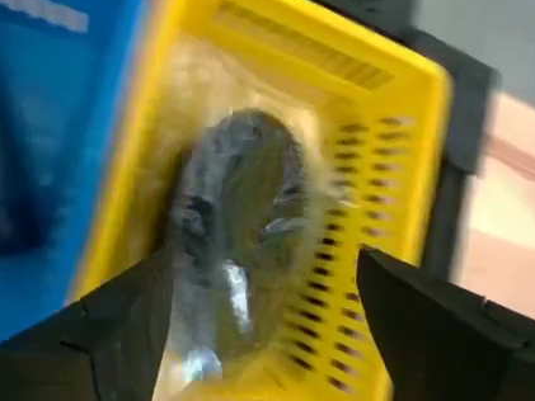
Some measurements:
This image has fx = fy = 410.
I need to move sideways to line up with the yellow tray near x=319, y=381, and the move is 2.9 cm right.
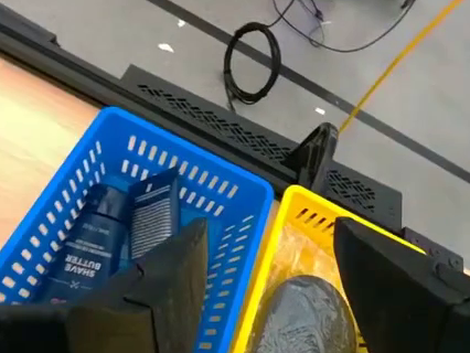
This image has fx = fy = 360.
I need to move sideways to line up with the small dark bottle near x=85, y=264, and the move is 9.5 cm left.
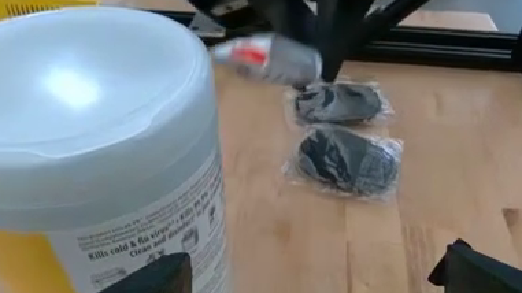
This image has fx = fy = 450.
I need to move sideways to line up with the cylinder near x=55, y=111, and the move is 8.0 cm left.
